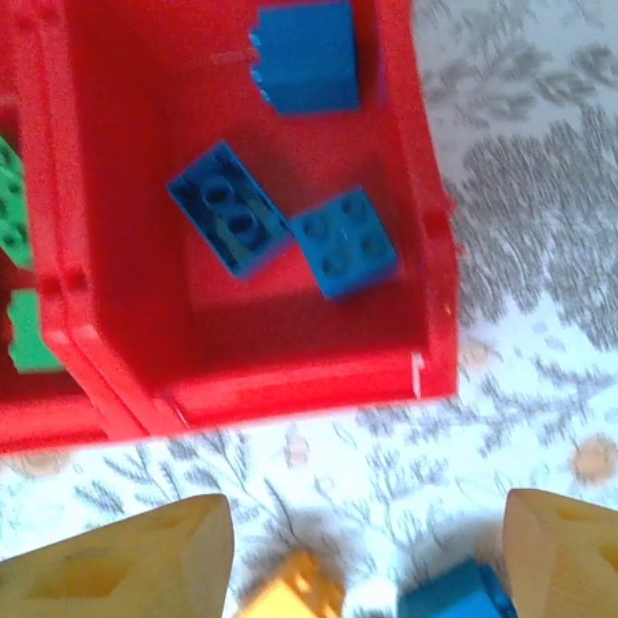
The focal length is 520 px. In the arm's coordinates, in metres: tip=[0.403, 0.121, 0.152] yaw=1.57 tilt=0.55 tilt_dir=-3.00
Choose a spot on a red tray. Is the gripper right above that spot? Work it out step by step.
Red tray: pixel (432, 200)
Going straight down, the gripper lands at: (390, 431)
Offset right in the image: about 0.016 m
Offset up in the image: about 0.077 m
Image right, in the arm's axes = (cos(yaw), sin(yaw)) = (cos(1.57), sin(1.57)) = (0.001, 1.000)
Image up, in the arm's axes = (-sin(yaw), cos(yaw)) = (-1.000, 0.001)
Move = offset right * image right + offset up * image up = 0.016 * (0.001, 1.000) + 0.077 * (-1.000, 0.001) = (-0.077, 0.016) m
New position = tip + move = (0.403, 0.121) + (-0.077, 0.016) = (0.326, 0.137) m
Length of the move = sqrt((-0.077)^2 + 0.016^2) = 0.079 m
Lined up (within 0.02 m)? 0.079 >= 0.02, so no
